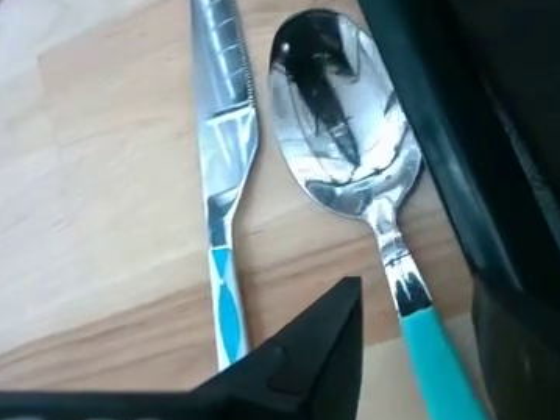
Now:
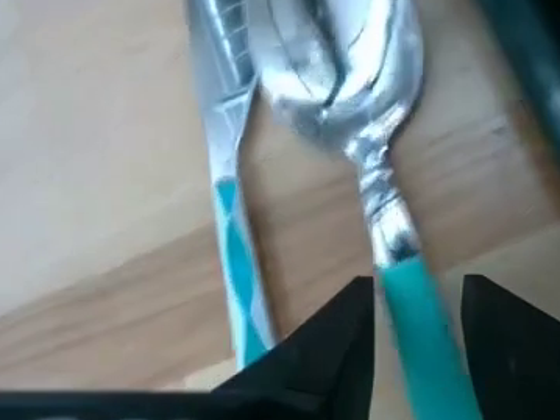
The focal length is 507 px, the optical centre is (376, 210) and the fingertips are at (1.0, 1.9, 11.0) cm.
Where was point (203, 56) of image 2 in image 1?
[208, 140]
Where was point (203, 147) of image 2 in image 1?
[202, 217]
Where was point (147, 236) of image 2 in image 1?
[149, 287]
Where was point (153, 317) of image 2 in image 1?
[149, 359]
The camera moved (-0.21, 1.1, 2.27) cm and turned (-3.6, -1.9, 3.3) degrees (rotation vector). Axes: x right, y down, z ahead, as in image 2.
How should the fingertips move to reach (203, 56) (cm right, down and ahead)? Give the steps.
Same point in image 1: (208, 140)
Lens distortion: small
With the camera's turn undone = (208, 140) rotated by (3.6, 1.9, -3.3) degrees = (220, 117)
Shift in y = 117 - 56 = 61 px
Pixels from centre = 117 - 210 = -93 px
Depth = (focal length × move down - pixels from centre × move ahead) / shift = (507 × 1.1 - (-93) × 2.27) / 61 = (557.7 - (-211.11)) / 61 = 768.81 / 61 = 12.6 cm
Right of the camera = (x - centre x) × depth / focal length = (203 - 376) × 12.6 / 507 = -4.3 cm
Down from the camera = (y - centre y) × depth / focal length = (56 - 210) × 12.6 / 507 = -3.8 cm
From the fingertips = (right, down, depth) - fingertips = (-4.3, -3.8, 12.6) - (1.0, 1.9, 11.0) = (-5.3, -5.7, 1.6) cm
Between the fingers? no
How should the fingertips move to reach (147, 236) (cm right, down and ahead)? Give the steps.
Same point in image 1: (149, 287)
Lens distortion: small
With the camera's turn undone = (149, 287) rotated by (3.6, 1.9, -3.3) degrees = (174, 266)
Shift in y = 266 - 236 = 30 px
Pixels from centre = 266 - 210 = 56 px
Depth = (focal length × move down - pixels from centre × move ahead) / shift = (507 × 1.1 - 56 × 2.27) / 30 = (557.7 - 127.12) / 30 = 430.58 / 30 = 14.4 cm
Right of the camera = (x - centre x) × depth / focal length = (147 - 376) × 14.4 / 507 = -6.5 cm
Down from the camera = (y - centre y) × depth / focal length = (236 - 210) × 14.4 / 507 = 0.7 cm
From the fingertips = (right, down, depth) - fingertips = (-6.5, 0.7, 14.4) - (1.0, 1.9, 11.0) = (-7.5, -1.2, 3.4) cm
Between the fingers? no
